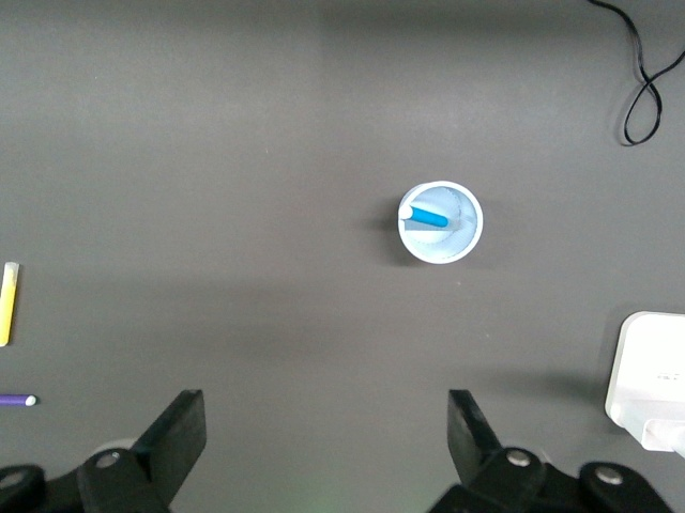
Distance of the surface at (564, 336) from the lens in centimeters? Just the number.
55.9
How far does the surface at (345, 65) lie from the point of view of this shot in centimeters? Just the number.
51.0
What is the distance between the surface at (335, 22) and the surface at (564, 336), measured point to point in centimeters? Just the number.
50.4
Quick one: depth of the surface at (335, 22) in centimeters? Just the number.
50.1
From the surface at (529, 378), how far is the surface at (553, 454) in centimeters? Just the number.
12.7
What's the camera's distance to the surface at (269, 29) in centimeters? Just the number.
50.7
Next, the distance between the surface at (269, 29) and the surface at (345, 65). Answer in centimeters. Just the number.
10.4
Give me the depth of the surface at (215, 76). Answer in centimeters. Just the number.
52.2
